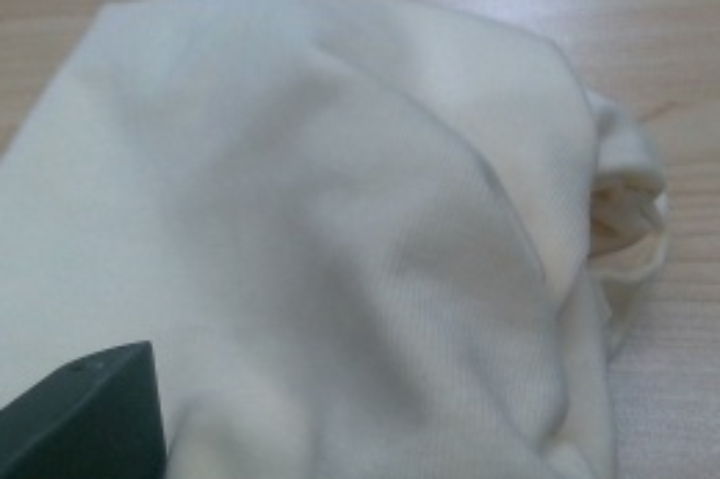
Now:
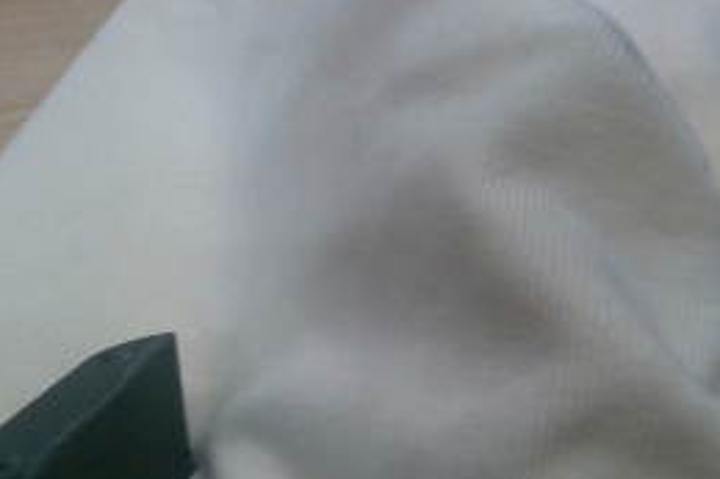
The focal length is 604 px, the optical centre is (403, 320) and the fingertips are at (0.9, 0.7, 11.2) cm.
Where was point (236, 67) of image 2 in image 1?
[161, 122]
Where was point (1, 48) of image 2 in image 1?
out of view
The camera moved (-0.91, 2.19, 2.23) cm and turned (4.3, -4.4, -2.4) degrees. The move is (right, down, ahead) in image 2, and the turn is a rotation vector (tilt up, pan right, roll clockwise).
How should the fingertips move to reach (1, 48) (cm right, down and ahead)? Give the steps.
Match in image 1: out of view, so can't triangulate
Depth: about 18.2 cm
Right of the camera = (x - centre x) * depth / focal length = (1 - 403) * 18.2 / 604 = -12.1 cm
Down from the camera = (y - centre y) * depth / focal length = (48 - 320) * 18.2 / 604 = -8.2 cm
From the fingertips = (right, down, depth) - fingertips = (-12.1, -8.2, 18.2) - (0.9, 0.7, 11.2) = (-13.0, -8.9, 7.0) cm
If I closed now, would that point be between the fingertips? no
